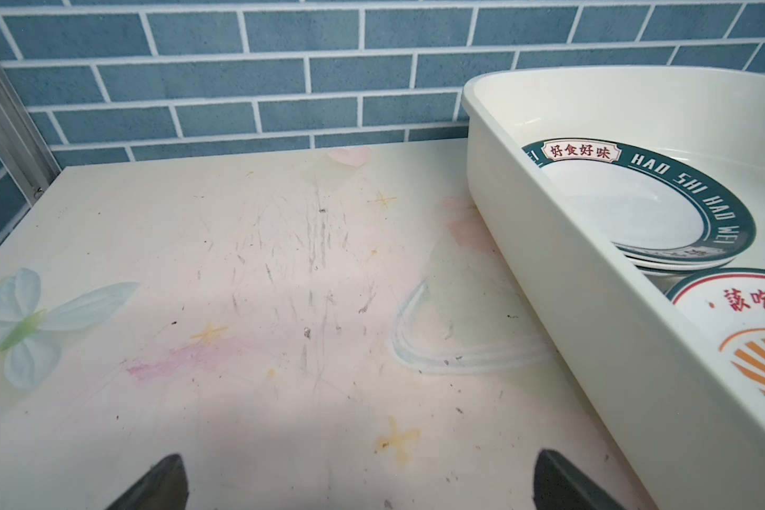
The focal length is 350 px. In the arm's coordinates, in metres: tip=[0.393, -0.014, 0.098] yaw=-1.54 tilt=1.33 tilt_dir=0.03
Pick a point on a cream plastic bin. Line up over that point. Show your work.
Cream plastic bin: pixel (741, 487)
Where the gripper would land: below the picture
Gap right in the picture ≈ 0.124 m
Gap up in the picture ≈ 0.003 m
Picture right, in the arm's axes = (cos(yaw), sin(yaw)) = (cos(-1.54), sin(-1.54)) = (0.031, -1.000)
Picture up, in the arm's axes = (-sin(yaw), cos(yaw)) = (1.000, 0.031)
Move = gap right × picture right + gap up × picture up = 0.124 × (0.031, -1.000) + 0.003 × (1.000, 0.031) = (0.007, -0.124) m
Goal = tip + move = (0.393, -0.014) + (0.007, -0.124) = (0.400, -0.138) m
Length of the move = √(0.007² + (-0.124)²) = 0.124 m
Lined up before the move (within 0.02 m)? 0.124 ≥ 0.02, so no
